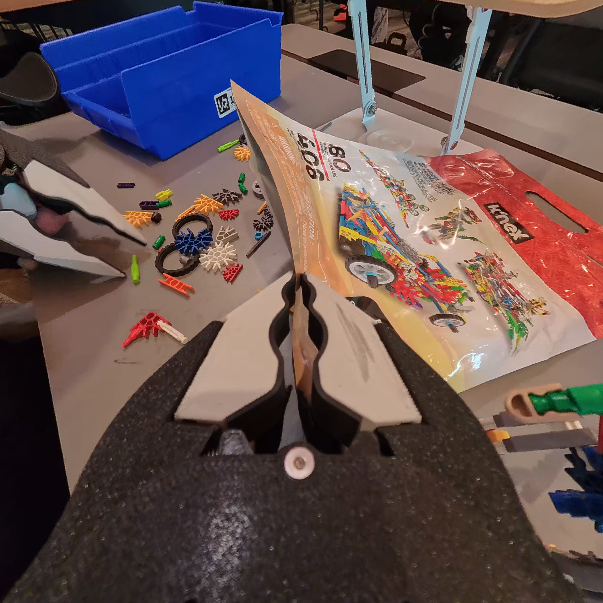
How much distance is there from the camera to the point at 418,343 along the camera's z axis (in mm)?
187

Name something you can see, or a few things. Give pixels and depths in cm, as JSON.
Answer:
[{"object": "grey table", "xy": [98, 375], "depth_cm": 20.4}, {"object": "green rod", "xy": [580, 401], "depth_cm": 6.9}, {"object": "blue bin", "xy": [169, 84], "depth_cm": 32.0}, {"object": "printed plastic toy bag", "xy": [424, 228], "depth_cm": 24.8}]

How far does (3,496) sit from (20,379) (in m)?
0.09

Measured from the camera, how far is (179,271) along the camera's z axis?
0.25m

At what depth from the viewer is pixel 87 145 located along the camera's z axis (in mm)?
408

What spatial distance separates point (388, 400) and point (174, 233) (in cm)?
28.5

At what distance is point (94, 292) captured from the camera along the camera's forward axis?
25.0 cm

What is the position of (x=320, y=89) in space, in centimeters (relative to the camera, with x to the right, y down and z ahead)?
(3.7, -40.5, 48.2)

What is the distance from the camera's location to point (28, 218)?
0.708 feet

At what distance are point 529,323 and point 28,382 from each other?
414 mm

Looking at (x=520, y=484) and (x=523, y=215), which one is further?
(x=523, y=215)

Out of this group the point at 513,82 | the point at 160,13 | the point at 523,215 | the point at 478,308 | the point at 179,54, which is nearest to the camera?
the point at 478,308

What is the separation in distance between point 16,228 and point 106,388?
15.2 cm

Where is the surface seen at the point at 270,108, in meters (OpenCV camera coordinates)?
(-0.022, -0.135, 0.176)

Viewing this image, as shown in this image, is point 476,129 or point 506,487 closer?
point 506,487

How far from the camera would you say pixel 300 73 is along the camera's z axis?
526 mm

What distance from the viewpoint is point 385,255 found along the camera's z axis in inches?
8.40

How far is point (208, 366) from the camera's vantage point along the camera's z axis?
0.08 meters
